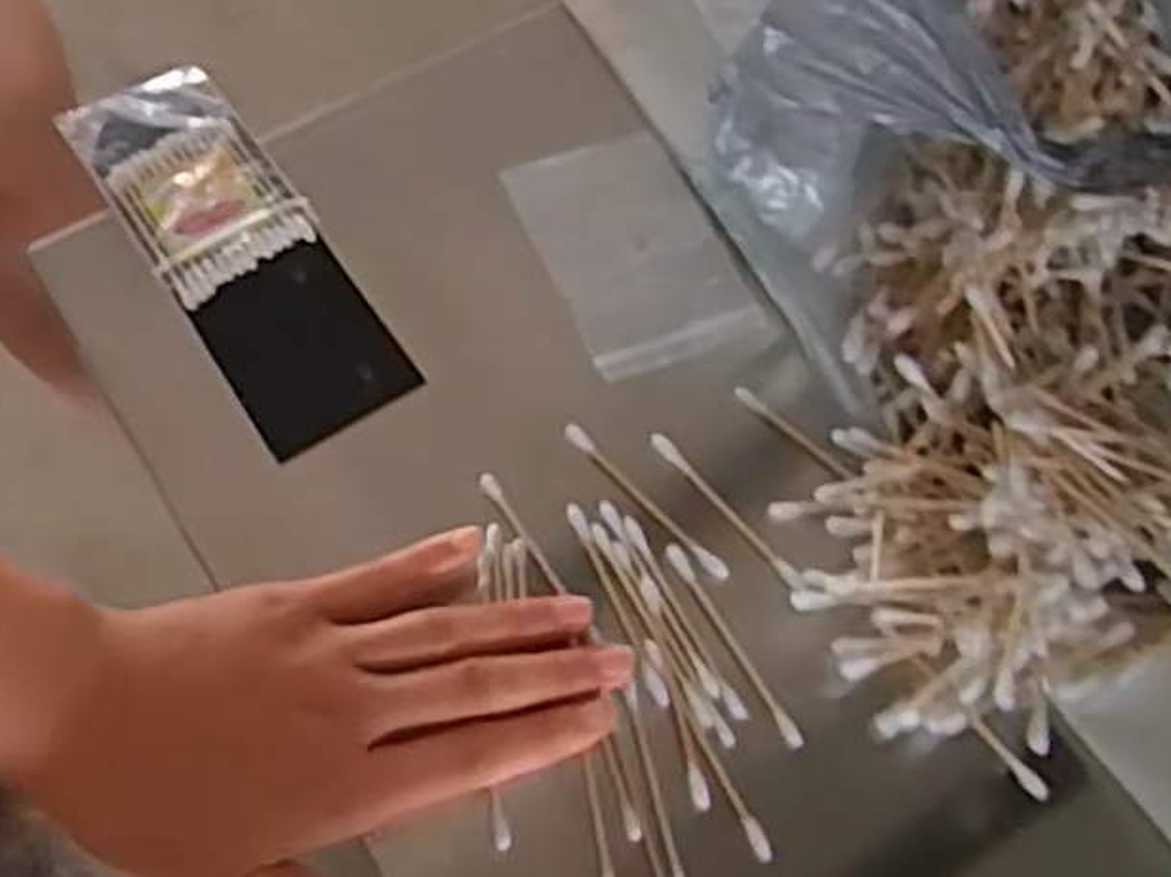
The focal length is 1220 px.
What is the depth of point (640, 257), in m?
0.467
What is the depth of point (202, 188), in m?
0.481
